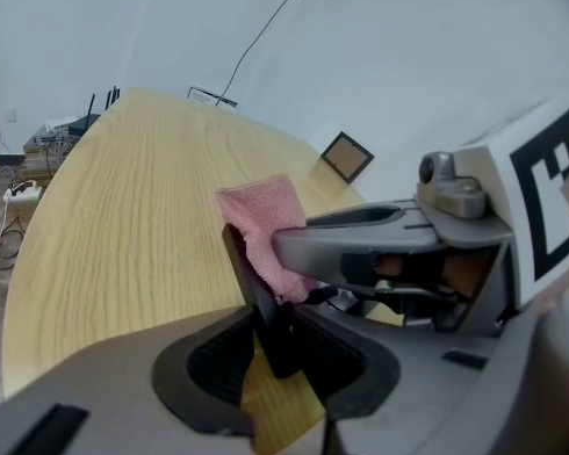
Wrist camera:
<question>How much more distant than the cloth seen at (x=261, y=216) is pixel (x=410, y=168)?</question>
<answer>roughly 27.8 cm</answer>
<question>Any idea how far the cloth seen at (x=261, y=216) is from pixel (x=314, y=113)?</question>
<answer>roughly 66.7 cm</answer>
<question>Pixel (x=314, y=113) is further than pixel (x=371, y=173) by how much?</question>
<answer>roughly 12.6 cm</answer>
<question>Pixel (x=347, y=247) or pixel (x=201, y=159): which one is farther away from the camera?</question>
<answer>pixel (x=201, y=159)</answer>
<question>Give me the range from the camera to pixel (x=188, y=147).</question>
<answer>roughly 20.3 cm</answer>
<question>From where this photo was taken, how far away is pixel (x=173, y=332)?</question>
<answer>roughly 6.2 cm</answer>
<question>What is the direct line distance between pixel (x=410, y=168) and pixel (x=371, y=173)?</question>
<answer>roughly 11.2 cm</answer>
